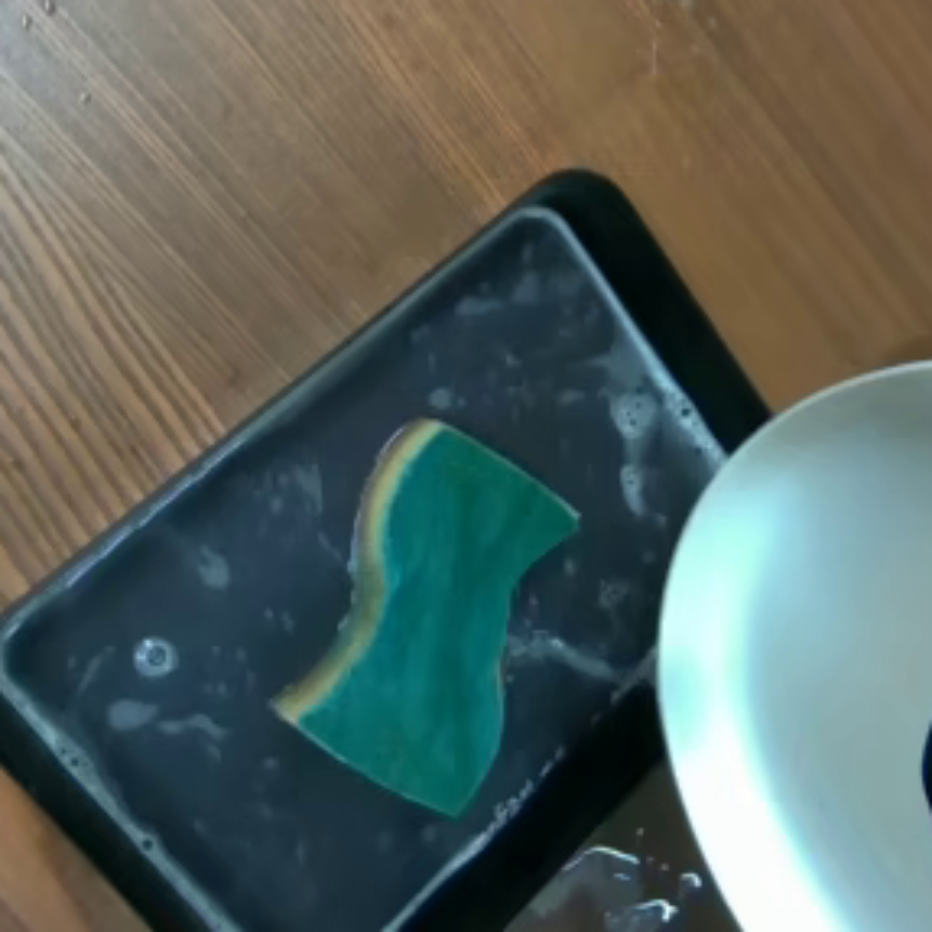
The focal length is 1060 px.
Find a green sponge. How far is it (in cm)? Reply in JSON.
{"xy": [397, 699], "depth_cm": 35.5}
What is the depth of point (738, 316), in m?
0.43
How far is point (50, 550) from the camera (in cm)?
33.9
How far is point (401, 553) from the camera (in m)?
0.36
